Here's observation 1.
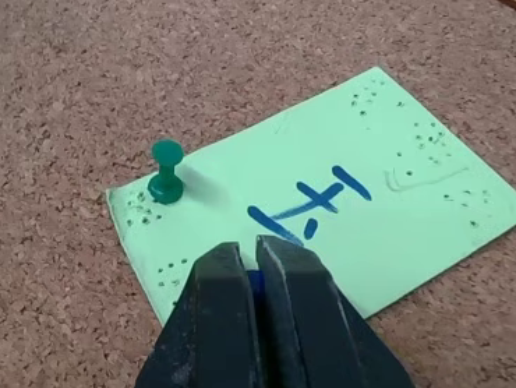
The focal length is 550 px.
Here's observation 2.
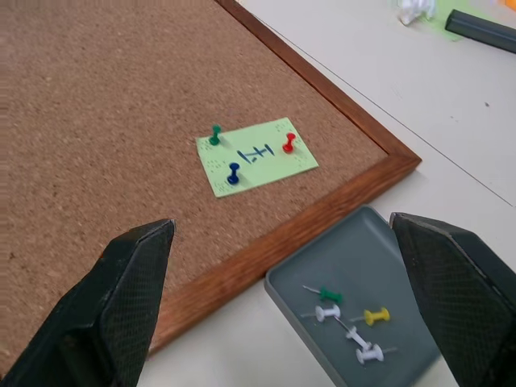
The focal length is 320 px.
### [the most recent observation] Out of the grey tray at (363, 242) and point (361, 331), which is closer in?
point (361, 331)

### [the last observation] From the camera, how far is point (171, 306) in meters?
0.165 m

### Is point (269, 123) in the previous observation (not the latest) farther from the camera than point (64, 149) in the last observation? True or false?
false

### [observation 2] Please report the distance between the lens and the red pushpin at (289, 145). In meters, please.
0.231 m

